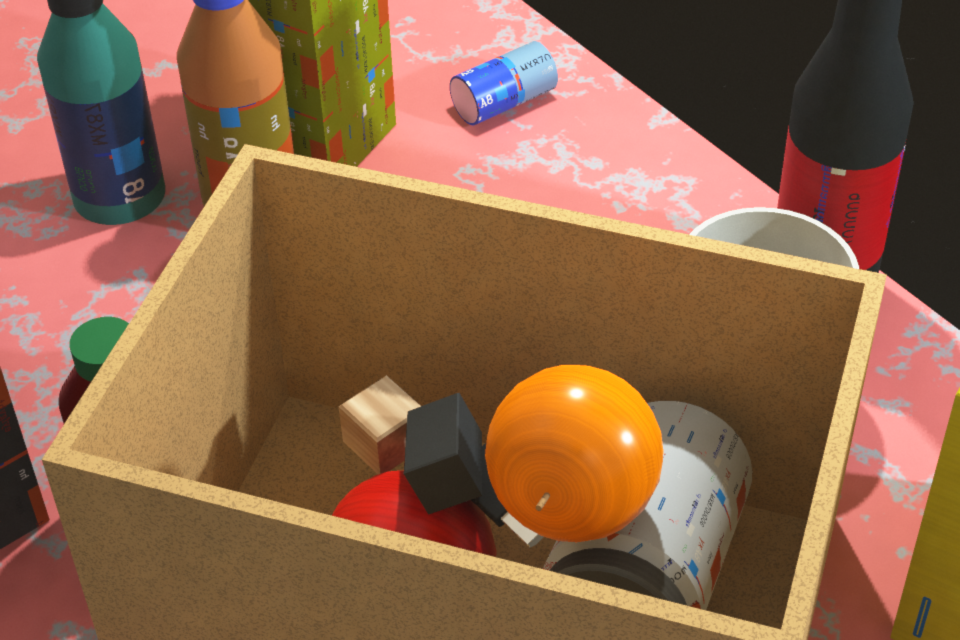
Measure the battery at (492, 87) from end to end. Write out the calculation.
True span ≈ 6.8 cm
Opposite edges: (454, 105), (553, 61)
Apparent span = sqrt((553 - 454)^2 + (105 - 61)^2) = 108 px
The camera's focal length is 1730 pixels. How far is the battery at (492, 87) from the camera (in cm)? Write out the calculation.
Depth = focal length * true span / apparent span = 1730 * 6.8 / 108 = 108.9 cm
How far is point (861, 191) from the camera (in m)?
0.883
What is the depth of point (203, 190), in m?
1.000
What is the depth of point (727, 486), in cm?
77.6
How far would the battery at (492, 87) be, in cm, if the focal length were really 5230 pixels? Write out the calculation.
Depth = focal length * true span / apparent span = 5230 * 6.8 / 108 = 329.3 cm
